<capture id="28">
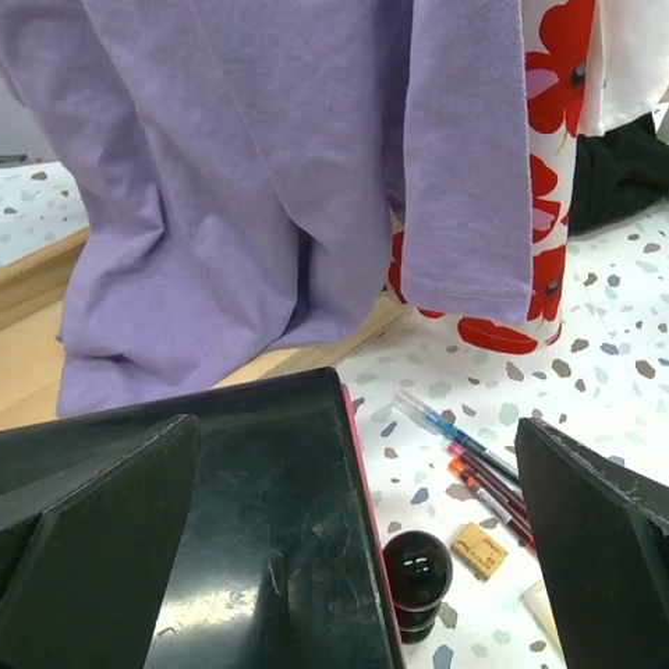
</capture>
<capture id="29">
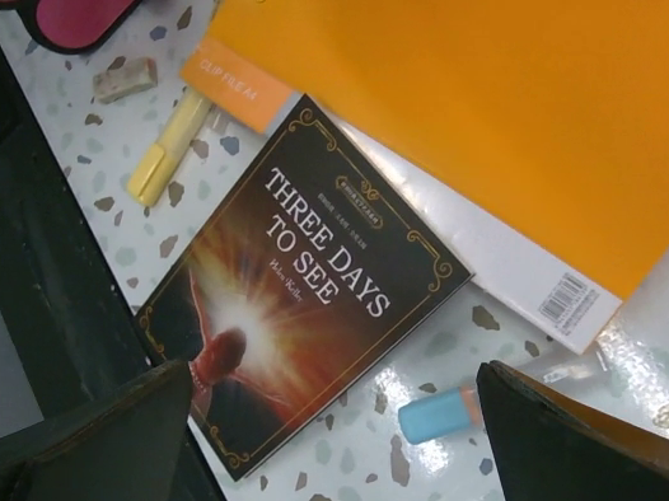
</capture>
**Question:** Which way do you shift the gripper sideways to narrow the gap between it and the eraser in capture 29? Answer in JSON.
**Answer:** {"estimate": "left"}

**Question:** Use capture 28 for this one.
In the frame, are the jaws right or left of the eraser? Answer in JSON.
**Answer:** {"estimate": "left"}

